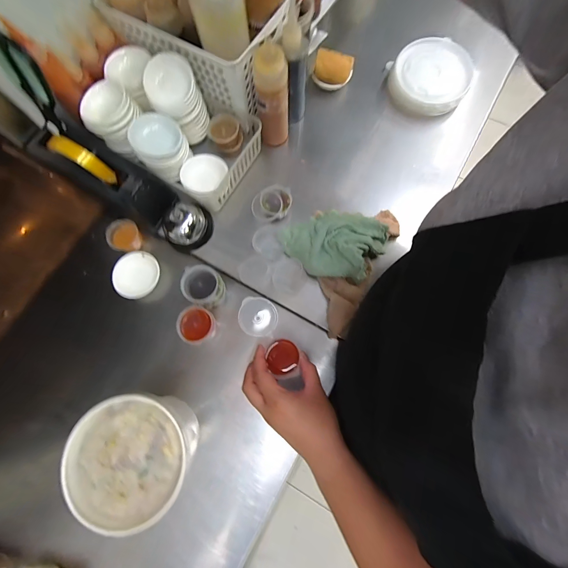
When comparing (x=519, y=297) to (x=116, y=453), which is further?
(x=116, y=453)

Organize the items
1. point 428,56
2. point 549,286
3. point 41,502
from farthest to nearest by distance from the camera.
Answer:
point 428,56 → point 41,502 → point 549,286

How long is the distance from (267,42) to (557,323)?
17.00 inches

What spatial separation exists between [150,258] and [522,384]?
0.48m

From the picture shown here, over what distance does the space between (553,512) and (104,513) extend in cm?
39.2

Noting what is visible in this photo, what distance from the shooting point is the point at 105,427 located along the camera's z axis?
13.20 inches

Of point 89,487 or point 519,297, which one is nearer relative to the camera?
point 519,297

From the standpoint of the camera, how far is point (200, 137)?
19.52 inches

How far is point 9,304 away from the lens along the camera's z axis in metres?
0.46

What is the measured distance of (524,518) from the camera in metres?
0.14

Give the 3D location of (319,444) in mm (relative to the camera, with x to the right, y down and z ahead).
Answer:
(39, 176, 313)

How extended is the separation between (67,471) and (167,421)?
0.12m

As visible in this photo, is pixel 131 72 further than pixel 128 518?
Yes

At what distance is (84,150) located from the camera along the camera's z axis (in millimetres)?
400

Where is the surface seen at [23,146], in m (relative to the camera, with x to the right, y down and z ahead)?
(-0.387, -0.205, 0.426)

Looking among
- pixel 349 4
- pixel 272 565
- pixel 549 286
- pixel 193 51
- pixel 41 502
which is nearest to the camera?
pixel 549 286

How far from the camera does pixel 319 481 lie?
314 millimetres

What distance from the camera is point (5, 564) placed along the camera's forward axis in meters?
0.37

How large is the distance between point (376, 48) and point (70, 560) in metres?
1.08

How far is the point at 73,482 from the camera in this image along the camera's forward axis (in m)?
0.31

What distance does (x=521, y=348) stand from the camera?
0.16 m

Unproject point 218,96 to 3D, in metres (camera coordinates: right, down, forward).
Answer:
(-0.105, -0.302, 0.460)

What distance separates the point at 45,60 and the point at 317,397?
54.8 cm
